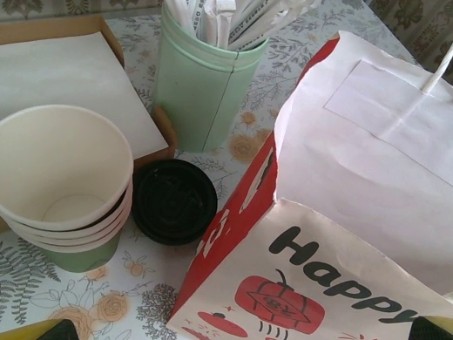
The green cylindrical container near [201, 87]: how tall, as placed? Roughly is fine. around 15cm
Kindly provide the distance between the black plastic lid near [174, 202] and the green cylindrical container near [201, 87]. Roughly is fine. around 12cm
